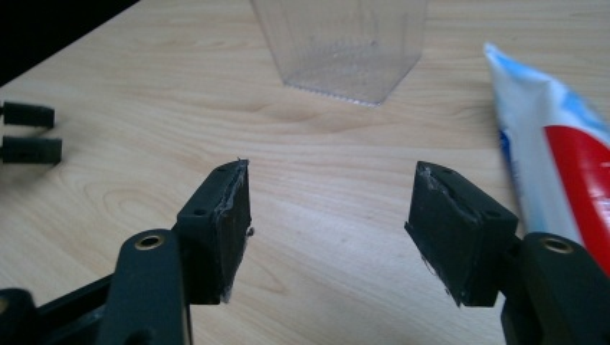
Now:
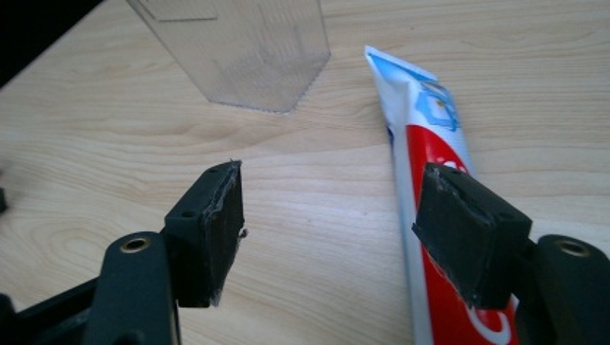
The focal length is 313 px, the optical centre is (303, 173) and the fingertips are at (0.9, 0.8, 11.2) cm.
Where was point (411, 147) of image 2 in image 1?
[556, 149]
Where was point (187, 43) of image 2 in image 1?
[280, 19]
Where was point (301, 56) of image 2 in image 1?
[401, 49]
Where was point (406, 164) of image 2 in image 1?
[547, 167]
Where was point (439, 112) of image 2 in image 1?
[593, 115]
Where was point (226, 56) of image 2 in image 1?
[317, 39]
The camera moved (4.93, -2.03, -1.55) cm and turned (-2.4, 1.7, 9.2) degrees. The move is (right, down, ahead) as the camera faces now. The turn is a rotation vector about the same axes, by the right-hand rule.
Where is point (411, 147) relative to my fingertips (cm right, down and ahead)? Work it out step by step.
Match in image 1: (556, 149)
Lens distortion: small
Corrected for the turn = (556, 149) rotated by (2.4, -1.7, -9.2) degrees = (535, 98)
Disparity in x = 535 - 411 = 124 px
Pixels from centre = 535 - 303 = 232 px
Depth = (focal length × move right - pixels from centre × move ahead) / disparity = (313 × 4.93 - 232 × (-1.55)) / 124 = (1543.09 - (-359.6)) / 124 = 1902.69 / 124 = 15.3 cm
Right of the camera = (x - centre x) × depth / focal length = (411 - 303) × 15.3 / 313 = 5.3 cm
Down from the camera = (y - centre y) × depth / focal length = (147 - 173) × 15.3 / 313 = -1.3 cm
Offset = (right, down, depth) - fingertips = (5.3, -1.3, 15.3) - (0.9, 0.8, 11.2) = (4.4, -2.1, 4.1) cm
Would the fingertips close on that exact spot? no
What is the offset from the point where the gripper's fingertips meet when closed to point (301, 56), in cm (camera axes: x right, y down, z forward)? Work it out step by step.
Match in image 1: (401, 49)
Lens distortion: small
Corrected for the turn = (401, 49) rotated by (2.4, -1.7, -9.2) degrees = (370, 21)
Disparity in x = 370 - 301 = 69 px
Pixels from centre = 370 - 303 = 67 px
Depth = (focal length × move right - pixels from centre × move ahead) / disparity = (313 × 4.93 - 67 × (-1.55)) / 69 = (1543.09 - (-103.85)) / 69 = 1646.94 / 69 = 23.9 cm
Right of the camera = (x - centre x) × depth / focal length = (301 - 303) × 23.9 / 313 = -0.2 cm
Down from the camera = (y - centre y) × depth / focal length = (56 - 173) × 23.9 / 313 = -8.9 cm
Offset = (right, down, depth) - fingertips = (-0.2, -8.9, 23.9) - (0.9, 0.8, 11.2) = (-1.1, -9.7, 12.7) cm
Would the fingertips close on that exact spot? no
